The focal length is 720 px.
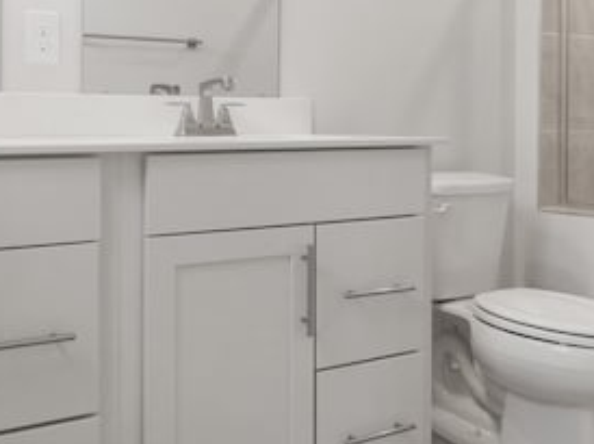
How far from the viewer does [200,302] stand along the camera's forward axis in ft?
4.51

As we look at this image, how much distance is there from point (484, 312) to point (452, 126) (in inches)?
28.3

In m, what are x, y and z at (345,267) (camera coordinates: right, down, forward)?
(0.10, 0.09, 1.55)

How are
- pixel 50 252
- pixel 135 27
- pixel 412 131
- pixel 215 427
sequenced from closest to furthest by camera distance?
pixel 50 252 < pixel 215 427 < pixel 135 27 < pixel 412 131

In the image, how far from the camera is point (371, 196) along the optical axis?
157 cm

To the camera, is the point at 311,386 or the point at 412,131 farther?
the point at 412,131

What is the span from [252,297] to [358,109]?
0.95 m

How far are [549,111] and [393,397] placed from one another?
1299 mm

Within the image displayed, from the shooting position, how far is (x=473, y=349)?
6.58 feet

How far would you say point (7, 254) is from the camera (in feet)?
3.79

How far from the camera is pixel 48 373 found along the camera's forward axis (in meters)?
1.21

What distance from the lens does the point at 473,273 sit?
2.19 metres

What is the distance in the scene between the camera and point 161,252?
1.32 m

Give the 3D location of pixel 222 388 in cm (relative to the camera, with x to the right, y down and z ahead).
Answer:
(-15, 31, 141)

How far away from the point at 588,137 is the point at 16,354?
2.03 meters

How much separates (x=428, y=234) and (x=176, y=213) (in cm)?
63

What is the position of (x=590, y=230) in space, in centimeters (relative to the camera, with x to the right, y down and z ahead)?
(91, 2, 234)

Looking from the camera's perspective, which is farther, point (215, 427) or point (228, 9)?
point (228, 9)

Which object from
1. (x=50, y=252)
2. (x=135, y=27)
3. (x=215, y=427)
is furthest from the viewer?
(x=135, y=27)

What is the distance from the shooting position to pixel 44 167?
1.18 meters

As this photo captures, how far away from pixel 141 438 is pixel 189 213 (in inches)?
16.3

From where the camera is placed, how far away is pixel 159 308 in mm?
1325

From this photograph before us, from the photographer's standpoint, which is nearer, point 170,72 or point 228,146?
point 228,146
